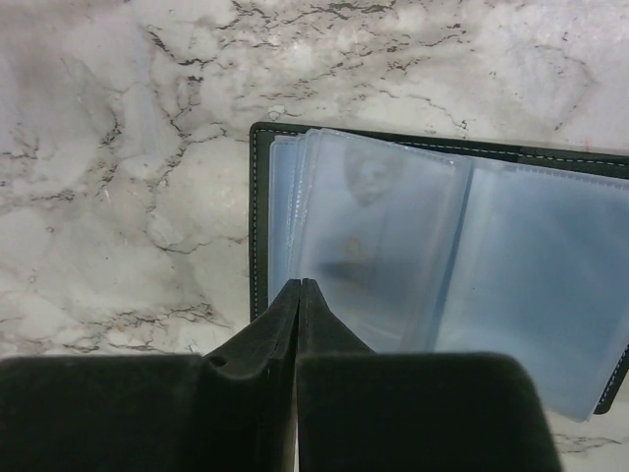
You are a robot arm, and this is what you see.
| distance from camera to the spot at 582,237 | 12.6 cm. |
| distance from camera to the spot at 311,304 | 11.5 cm. |
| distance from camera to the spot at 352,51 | 14.0 cm. |
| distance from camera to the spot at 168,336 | 22.1 cm. |
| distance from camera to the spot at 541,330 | 14.3 cm. |
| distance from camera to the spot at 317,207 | 15.4 cm. |
